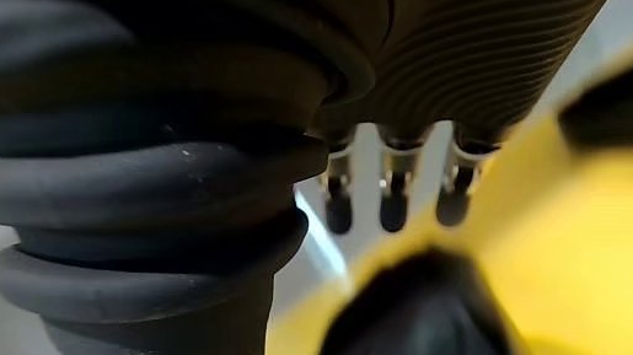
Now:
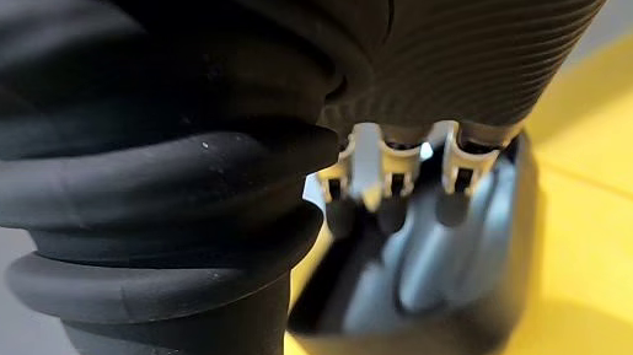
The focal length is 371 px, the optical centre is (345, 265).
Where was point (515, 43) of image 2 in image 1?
on the gripper
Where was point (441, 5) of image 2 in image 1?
on the gripper
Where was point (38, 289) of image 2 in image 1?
on the gripper
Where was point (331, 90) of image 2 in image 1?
on the gripper
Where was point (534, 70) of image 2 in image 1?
on the gripper
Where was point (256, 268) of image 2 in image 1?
on the gripper
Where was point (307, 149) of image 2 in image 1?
on the gripper
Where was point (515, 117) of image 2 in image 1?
on the gripper
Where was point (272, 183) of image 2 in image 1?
on the gripper
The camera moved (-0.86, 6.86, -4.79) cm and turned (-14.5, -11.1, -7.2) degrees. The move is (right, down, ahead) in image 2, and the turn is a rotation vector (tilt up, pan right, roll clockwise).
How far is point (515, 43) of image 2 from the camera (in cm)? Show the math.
Match in image 1: it moves with the camera, so can't triangulate
Depth ≈ 6.8 cm
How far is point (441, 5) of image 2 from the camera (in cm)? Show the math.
Match in image 1: it moves with the camera, so can't triangulate
Depth ≈ 6.0 cm
